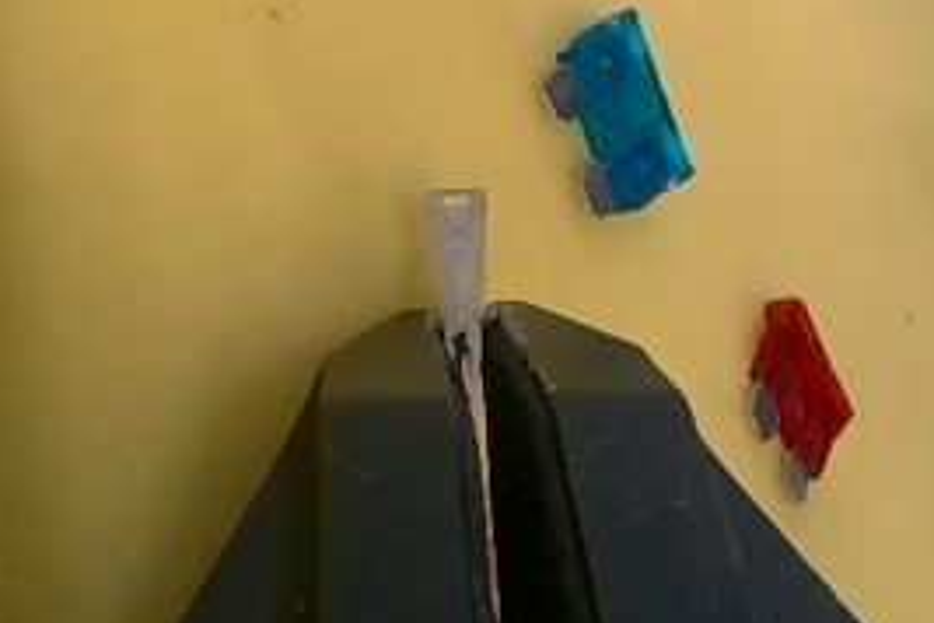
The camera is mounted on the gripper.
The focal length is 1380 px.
what depth is the blue fuse near (606, 89) at
Measure in m. Round it.
=> 0.14 m.
The red fuse near (802, 404) is how far from the blue fuse near (606, 89) (m)? Round it.
=> 0.05 m.
Measure the blue fuse near (606, 89) for me, longest side. Measure in m. Round it.
=> 0.02 m.
Tell me the distance between the camera and the red fuse near (802, 404). Measure in m. Round it.
=> 0.16 m.
